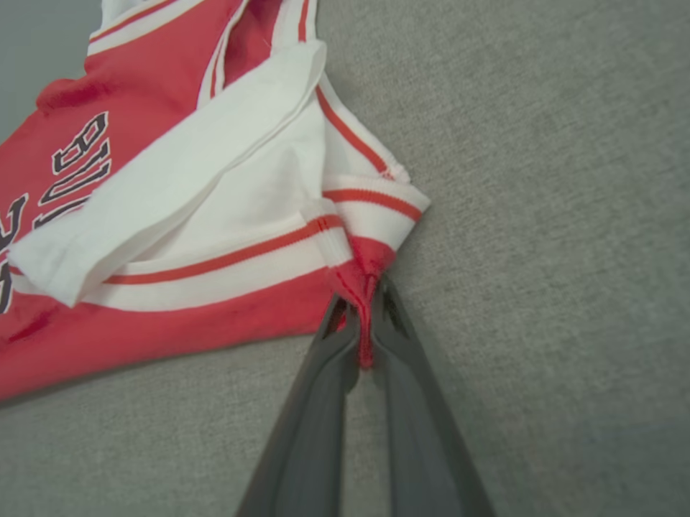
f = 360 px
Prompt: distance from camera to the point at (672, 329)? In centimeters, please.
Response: 7.3 centimeters

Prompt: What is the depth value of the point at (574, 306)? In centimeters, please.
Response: 8.1 centimeters

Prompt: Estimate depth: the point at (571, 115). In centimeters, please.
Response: 9.3 centimeters

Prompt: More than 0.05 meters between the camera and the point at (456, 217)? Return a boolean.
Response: true

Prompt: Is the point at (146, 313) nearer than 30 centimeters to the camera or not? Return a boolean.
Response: true

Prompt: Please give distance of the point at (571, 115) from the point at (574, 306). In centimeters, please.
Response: 5.2 centimeters

